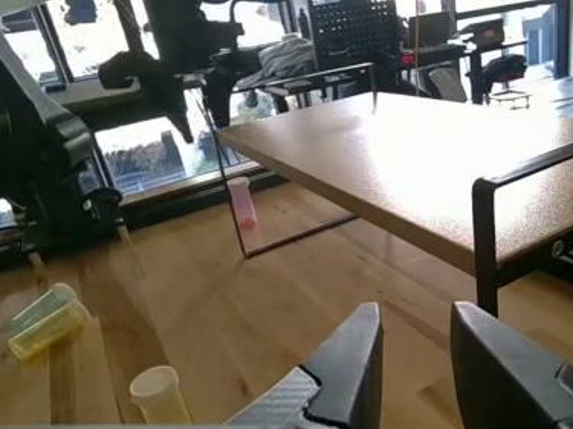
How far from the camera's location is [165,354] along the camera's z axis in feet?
1.44

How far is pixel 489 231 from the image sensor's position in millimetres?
177

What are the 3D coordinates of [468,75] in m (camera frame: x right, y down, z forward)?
(1.282, -0.987, 3.373)

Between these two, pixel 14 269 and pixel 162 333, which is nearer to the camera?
pixel 162 333

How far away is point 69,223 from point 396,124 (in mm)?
478

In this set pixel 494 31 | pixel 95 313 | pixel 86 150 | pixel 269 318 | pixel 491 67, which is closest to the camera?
pixel 269 318

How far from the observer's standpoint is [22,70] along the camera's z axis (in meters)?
0.68

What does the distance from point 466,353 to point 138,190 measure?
0.82 metres

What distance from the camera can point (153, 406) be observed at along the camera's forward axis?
0.972ft

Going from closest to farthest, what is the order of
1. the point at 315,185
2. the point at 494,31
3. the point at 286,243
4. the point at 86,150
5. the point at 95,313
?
the point at 315,185 < the point at 95,313 < the point at 286,243 < the point at 86,150 < the point at 494,31

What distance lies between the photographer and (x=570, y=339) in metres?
0.34

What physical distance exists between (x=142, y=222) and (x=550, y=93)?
4.76 m

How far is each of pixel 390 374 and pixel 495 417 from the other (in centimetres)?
29.7

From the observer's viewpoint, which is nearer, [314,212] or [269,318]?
[269,318]

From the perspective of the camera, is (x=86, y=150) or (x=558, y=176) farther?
(x=86, y=150)

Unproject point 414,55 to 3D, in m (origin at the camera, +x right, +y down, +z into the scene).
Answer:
(0.685, -0.847, 2.595)

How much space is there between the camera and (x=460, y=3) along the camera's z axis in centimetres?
454.2

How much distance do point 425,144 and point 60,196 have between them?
1.710ft

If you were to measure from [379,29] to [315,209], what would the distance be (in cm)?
194.5

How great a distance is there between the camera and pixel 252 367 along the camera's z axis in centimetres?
39.7

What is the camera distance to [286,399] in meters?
0.06

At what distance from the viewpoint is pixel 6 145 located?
67.5 centimetres

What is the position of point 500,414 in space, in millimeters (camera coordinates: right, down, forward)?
(32, 31, 70)
